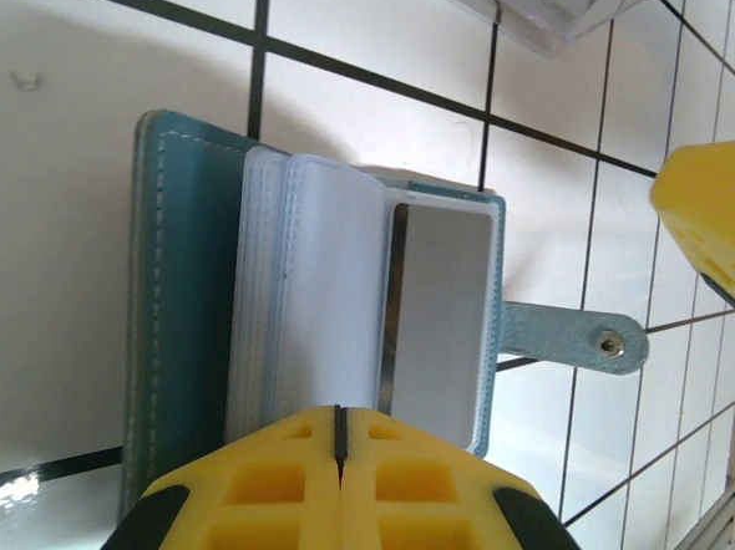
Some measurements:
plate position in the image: No plate in this image
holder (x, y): <181, 327>
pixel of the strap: <581, 341>
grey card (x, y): <436, 314>
